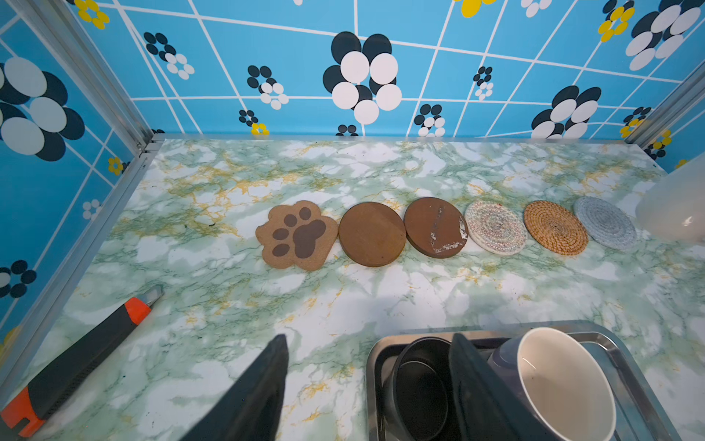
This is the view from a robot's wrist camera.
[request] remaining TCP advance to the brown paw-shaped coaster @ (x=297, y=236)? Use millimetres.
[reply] Only counting the approach direction, the brown paw-shaped coaster @ (x=297, y=236) is forward of the fingertip plane by 266 mm.
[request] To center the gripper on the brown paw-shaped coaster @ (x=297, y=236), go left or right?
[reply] Relative to my fingers, the brown paw-shaped coaster @ (x=297, y=236) is on my left.
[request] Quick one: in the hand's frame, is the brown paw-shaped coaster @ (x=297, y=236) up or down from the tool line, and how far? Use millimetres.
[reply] The gripper's vertical error to the brown paw-shaped coaster @ (x=297, y=236), expressed in its own frame, is 128 mm down.
